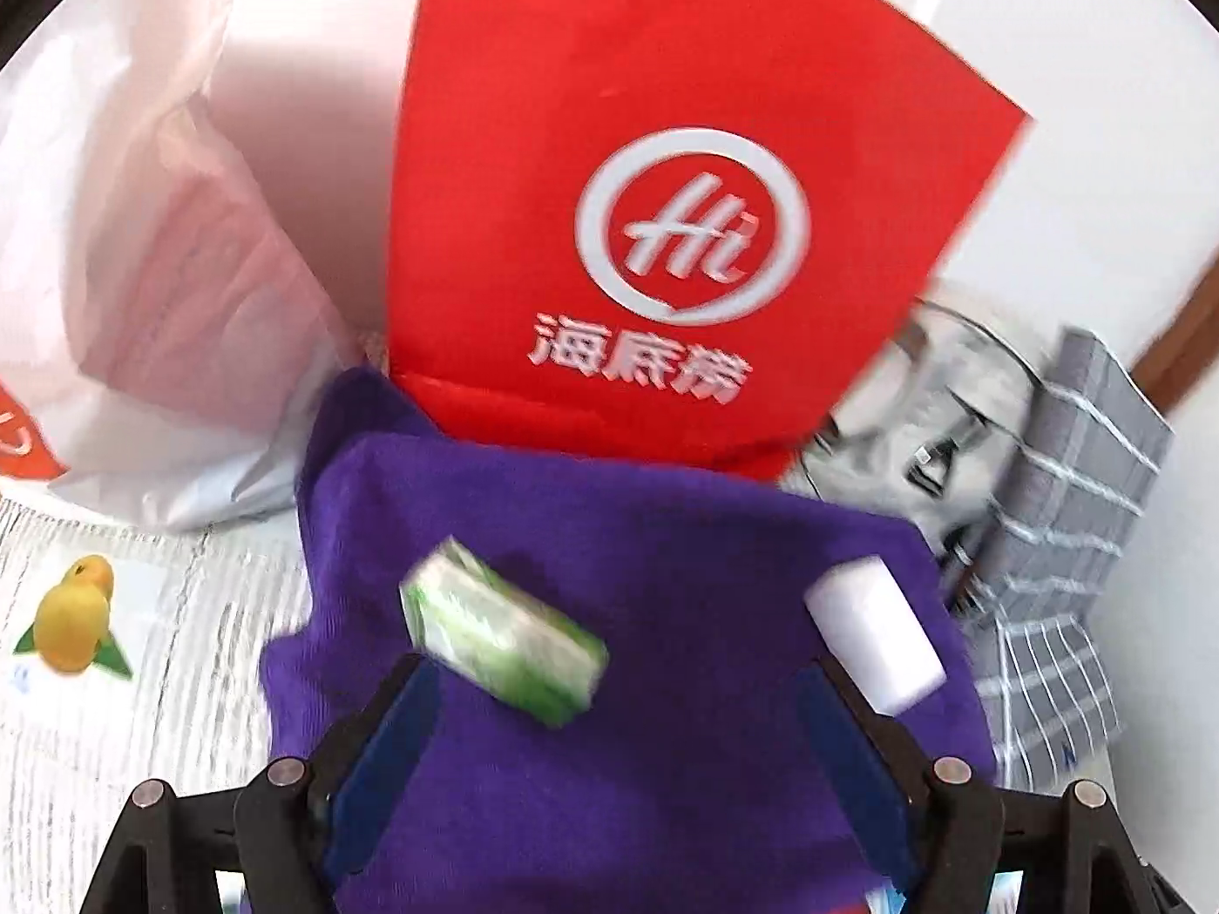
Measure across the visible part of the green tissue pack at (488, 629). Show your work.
Real span ≈ 7.7 cm
Edges: (409, 574), (591, 700)
Span in the image = √((591 - 409)² + (700 - 574)²) = 221 px
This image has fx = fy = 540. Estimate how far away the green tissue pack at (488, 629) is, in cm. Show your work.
Distance = focal length × real span / span in the image = 540 × 7.7 / 221 = 18.8 cm
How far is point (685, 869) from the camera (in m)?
0.194
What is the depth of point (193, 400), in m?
0.143
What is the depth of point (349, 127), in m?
0.186
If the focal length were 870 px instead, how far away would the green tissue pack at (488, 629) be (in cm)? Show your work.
Distance = focal length × real span / span in the image = 870 × 7.7 / 221 = 30.3 cm
